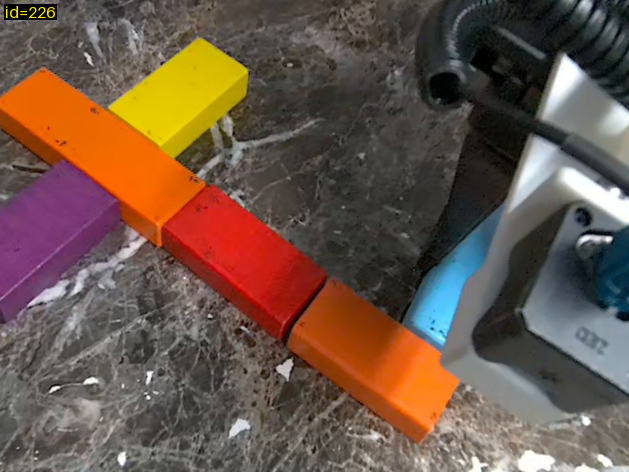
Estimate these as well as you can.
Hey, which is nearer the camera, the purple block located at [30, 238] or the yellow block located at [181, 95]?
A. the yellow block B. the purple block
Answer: B.
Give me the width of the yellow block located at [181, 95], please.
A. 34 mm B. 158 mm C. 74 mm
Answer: A.
